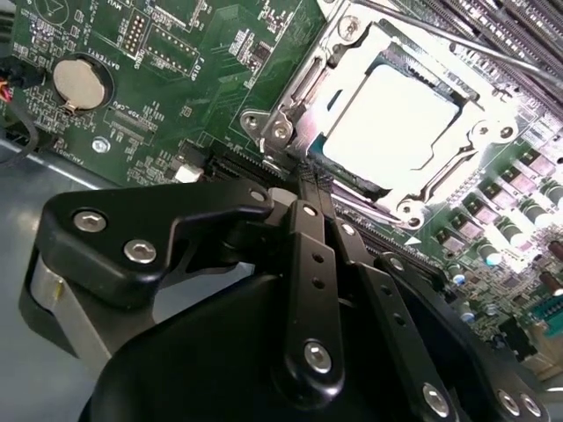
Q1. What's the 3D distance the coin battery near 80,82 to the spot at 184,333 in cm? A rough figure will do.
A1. 12cm

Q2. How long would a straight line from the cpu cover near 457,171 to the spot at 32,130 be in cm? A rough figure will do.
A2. 18cm

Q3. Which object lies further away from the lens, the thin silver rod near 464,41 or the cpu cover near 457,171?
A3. the cpu cover

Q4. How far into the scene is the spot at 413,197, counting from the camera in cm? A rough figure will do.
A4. 16cm

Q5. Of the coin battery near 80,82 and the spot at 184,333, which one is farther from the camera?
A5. the coin battery near 80,82

